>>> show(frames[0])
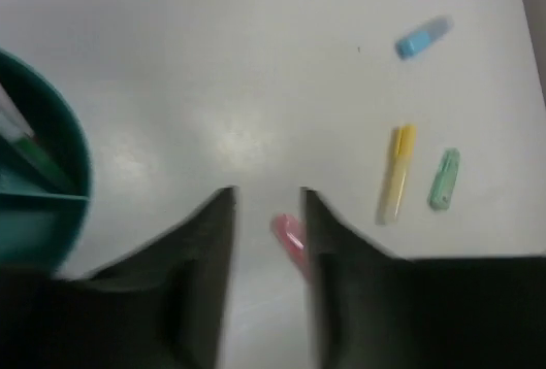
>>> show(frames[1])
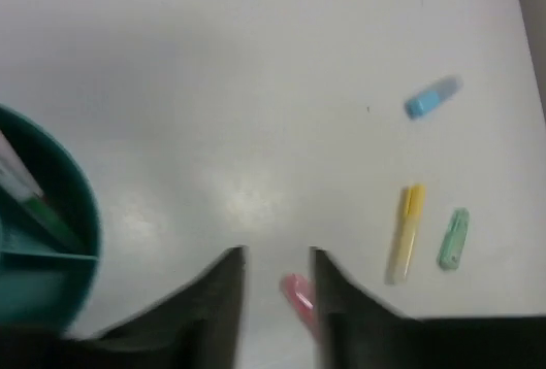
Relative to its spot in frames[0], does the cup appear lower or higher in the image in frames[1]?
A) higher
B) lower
B
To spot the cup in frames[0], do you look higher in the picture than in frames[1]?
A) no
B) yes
B
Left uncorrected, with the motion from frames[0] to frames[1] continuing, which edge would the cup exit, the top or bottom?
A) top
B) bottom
B
